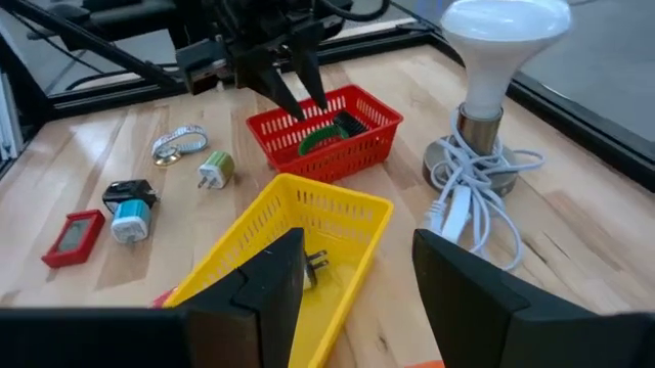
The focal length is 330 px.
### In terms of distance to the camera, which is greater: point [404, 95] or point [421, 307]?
point [404, 95]

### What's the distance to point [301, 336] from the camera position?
about 250 mm

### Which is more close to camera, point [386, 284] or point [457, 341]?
point [457, 341]

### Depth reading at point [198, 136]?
about 470 mm

